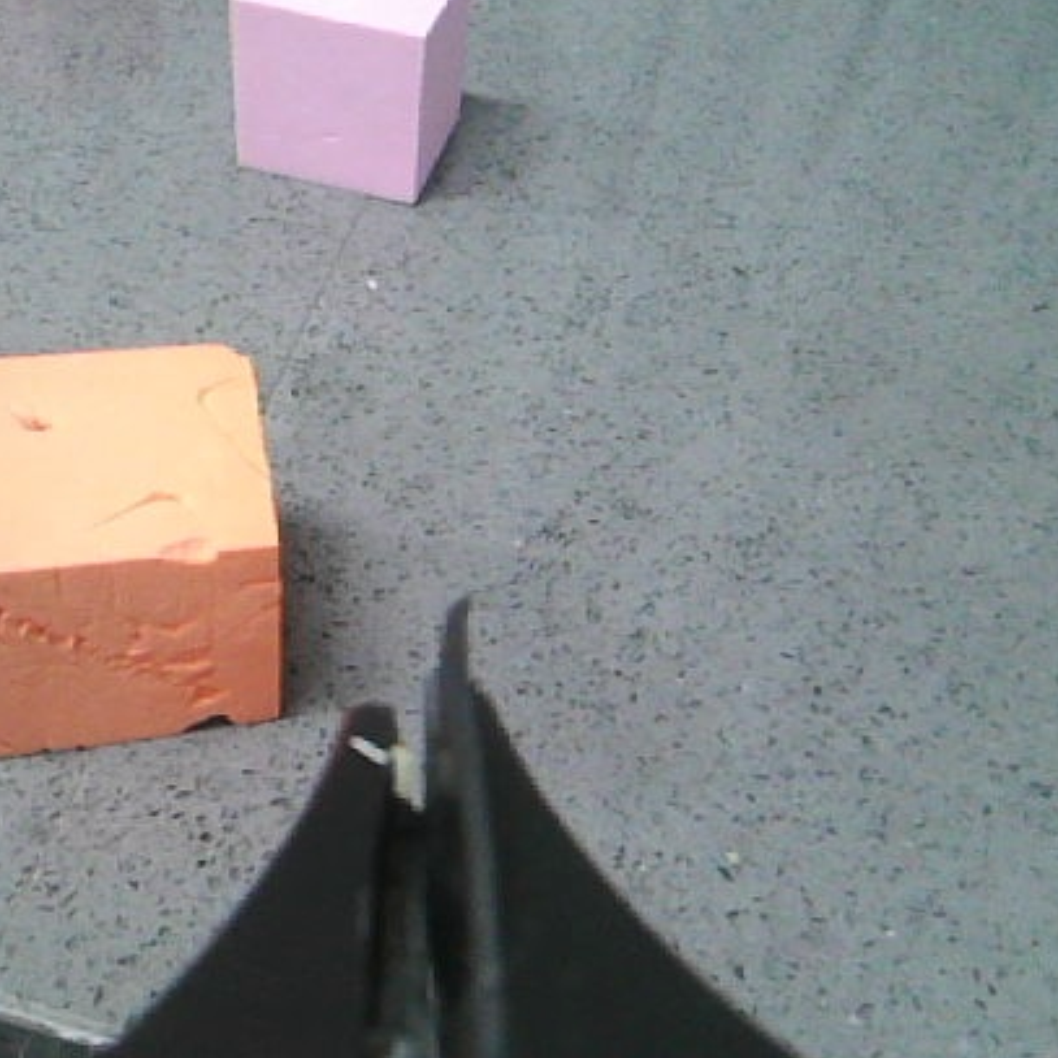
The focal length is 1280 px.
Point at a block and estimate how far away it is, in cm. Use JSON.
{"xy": [102, 554], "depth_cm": 23.5}
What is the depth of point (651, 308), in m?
0.395
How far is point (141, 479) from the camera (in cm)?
24.8
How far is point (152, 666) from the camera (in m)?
0.258
